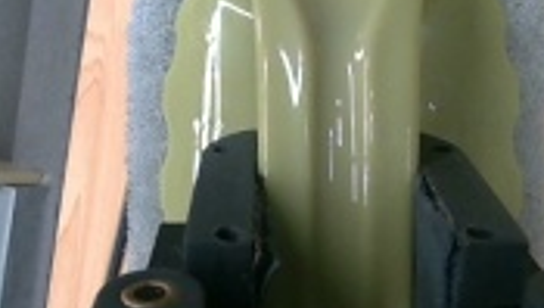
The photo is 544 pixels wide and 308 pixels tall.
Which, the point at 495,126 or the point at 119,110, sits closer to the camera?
the point at 495,126

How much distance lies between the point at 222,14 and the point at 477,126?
48 millimetres

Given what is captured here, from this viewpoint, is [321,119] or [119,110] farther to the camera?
[119,110]

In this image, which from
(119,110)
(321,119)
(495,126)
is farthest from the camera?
(119,110)

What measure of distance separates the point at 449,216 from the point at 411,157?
0.45 inches

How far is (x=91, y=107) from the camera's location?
39.6 cm

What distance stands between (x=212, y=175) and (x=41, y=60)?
1.450 meters

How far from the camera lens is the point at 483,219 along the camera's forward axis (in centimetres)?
8.0

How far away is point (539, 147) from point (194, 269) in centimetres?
8.5

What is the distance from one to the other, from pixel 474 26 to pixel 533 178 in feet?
0.119

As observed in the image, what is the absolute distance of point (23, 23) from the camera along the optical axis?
4.886ft

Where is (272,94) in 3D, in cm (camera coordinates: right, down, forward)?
(0.0, -0.8, 9.0)

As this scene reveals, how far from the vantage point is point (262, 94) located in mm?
91

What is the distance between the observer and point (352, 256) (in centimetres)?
8.9

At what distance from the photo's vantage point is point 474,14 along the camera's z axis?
11.3cm

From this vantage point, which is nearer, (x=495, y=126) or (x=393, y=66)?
(x=393, y=66)

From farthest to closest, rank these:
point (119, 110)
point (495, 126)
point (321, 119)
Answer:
1. point (119, 110)
2. point (495, 126)
3. point (321, 119)

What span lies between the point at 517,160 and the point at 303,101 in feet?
0.185

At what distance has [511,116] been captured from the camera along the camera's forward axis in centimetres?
12.1

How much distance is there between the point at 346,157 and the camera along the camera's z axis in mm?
89

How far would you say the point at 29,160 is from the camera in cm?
145.0

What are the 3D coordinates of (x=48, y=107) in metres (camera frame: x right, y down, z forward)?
(-0.474, -0.099, 1.418)

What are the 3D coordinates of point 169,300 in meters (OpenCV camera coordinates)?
(-0.011, 0.015, 0.071)
